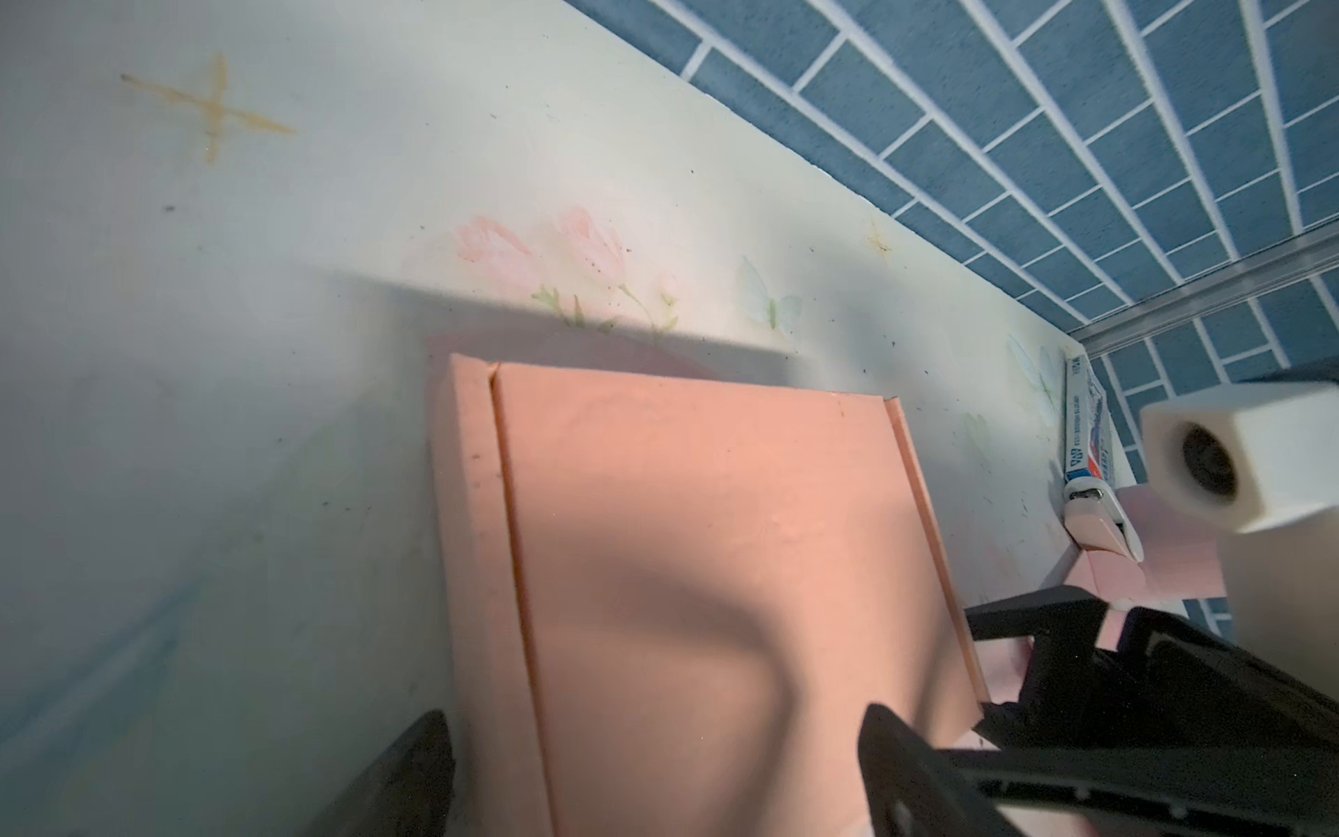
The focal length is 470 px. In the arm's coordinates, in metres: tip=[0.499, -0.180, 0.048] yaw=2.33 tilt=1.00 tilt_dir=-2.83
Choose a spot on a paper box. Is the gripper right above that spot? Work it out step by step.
Paper box: at (724, 543)
Going straight down, the gripper lands at: (647, 730)
Gap right in the image ≈ 0.015 m
Gap up in the image ≈ 0.035 m
Image right, in the arm's axes = (cos(yaw), sin(yaw)) = (cos(2.33), sin(2.33)) = (-0.688, 0.725)
Image up, in the arm's axes = (-sin(yaw), cos(yaw)) = (-0.725, -0.688)
Move = gap right * image right + gap up * image up = 0.015 * (-0.688, 0.725) + 0.035 * (-0.725, -0.688) = (-0.036, -0.013) m
Target = tip + move = (0.499, -0.180) + (-0.036, -0.013) = (0.463, -0.193) m
Length of the move = sqrt((-0.036)^2 + (-0.013)^2) = 0.038 m
Lined up (within 0.02 m)? 0.038 >= 0.02, so no
